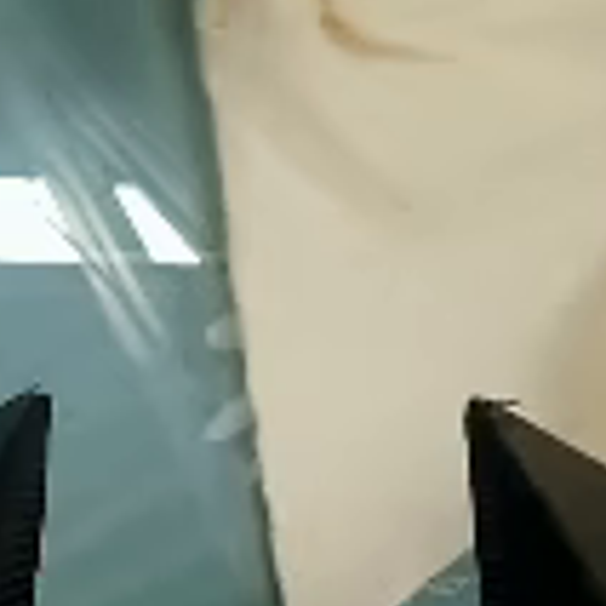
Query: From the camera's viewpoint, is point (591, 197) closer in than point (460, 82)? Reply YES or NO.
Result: NO
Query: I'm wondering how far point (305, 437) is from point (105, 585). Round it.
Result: 0.05 m
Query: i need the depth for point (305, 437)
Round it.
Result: 0.29 m
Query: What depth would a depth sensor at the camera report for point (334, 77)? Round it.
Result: 0.22 m
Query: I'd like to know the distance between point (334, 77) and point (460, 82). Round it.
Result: 0.03 m
